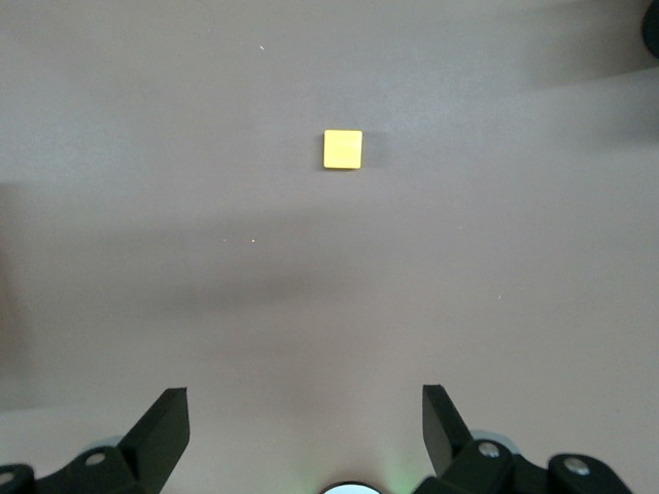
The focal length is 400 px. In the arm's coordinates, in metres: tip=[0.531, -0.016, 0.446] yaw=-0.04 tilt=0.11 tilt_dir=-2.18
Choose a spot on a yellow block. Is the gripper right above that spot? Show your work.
Yellow block: at (342, 144)
Where the gripper would land: (339, 226)
Error right in the picture ~ 0.006 m
Error up in the picture ~ 0.117 m
Picture right, in the arm's axes = (cos(yaw), sin(yaw)) = (cos(-0.04), sin(-0.04)) = (0.999, -0.040)
Picture up, in the arm's axes = (-sin(yaw), cos(yaw)) = (0.040, 0.999)
Move = error right * picture right + error up * picture up = 0.006 * (0.999, -0.040) + 0.117 * (0.040, 0.999) = (0.011, 0.117) m
Target = tip + move = (0.531, -0.016) + (0.011, 0.117) = (0.542, 0.101) m
Length of the move = sqrt(0.011**2 + 0.117**2) = 0.118 m
Lined up (within 0.02 m)? 0.118 >= 0.02, so no
